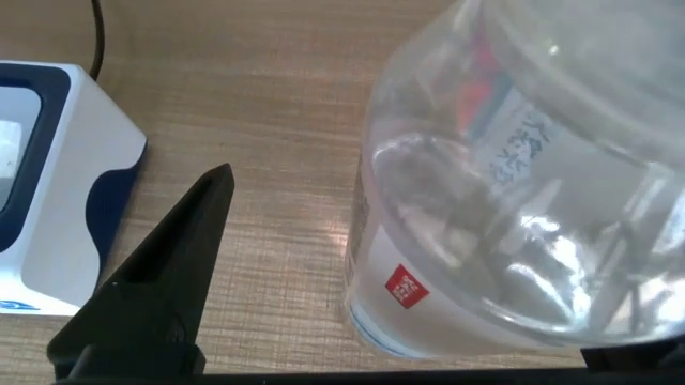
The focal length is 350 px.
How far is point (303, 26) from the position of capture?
0.306 metres

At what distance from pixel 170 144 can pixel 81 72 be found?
0.074 metres

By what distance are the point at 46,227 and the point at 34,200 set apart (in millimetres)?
13

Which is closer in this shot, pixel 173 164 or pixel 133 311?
pixel 133 311

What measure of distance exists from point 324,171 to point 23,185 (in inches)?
6.17

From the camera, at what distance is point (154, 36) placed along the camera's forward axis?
0.947 ft

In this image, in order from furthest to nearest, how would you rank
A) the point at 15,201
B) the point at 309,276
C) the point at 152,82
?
the point at 152,82 > the point at 309,276 > the point at 15,201

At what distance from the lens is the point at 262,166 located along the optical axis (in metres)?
0.240

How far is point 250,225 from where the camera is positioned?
221 millimetres

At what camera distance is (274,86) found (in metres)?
0.273

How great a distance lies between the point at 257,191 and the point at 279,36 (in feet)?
0.489

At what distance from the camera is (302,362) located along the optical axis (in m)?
0.189

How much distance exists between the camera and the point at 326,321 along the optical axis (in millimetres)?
198

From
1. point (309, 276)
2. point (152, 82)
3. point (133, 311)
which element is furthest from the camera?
point (152, 82)

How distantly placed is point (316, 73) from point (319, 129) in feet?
0.186

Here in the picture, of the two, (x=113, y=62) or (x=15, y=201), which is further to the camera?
(x=113, y=62)

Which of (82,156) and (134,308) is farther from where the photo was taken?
(82,156)

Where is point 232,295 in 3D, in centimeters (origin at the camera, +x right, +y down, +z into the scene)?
(-6.3, 6.1, 20.2)

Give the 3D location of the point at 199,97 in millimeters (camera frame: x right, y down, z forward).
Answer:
(-107, -71, 263)

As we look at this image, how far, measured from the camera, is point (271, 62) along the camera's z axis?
0.284 m

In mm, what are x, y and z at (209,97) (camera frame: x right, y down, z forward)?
(-100, -71, 264)

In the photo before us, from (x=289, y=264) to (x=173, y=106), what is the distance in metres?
0.150

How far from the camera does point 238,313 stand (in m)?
0.198
